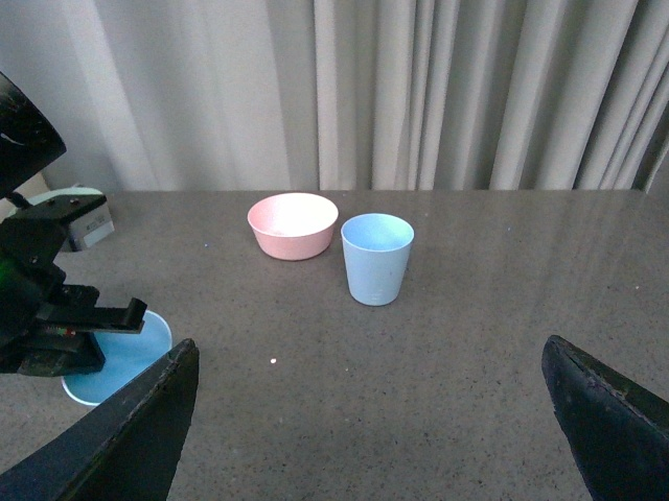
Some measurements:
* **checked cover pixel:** No checked cover in view
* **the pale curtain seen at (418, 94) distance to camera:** 619 millimetres
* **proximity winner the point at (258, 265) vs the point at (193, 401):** The point at (193, 401)
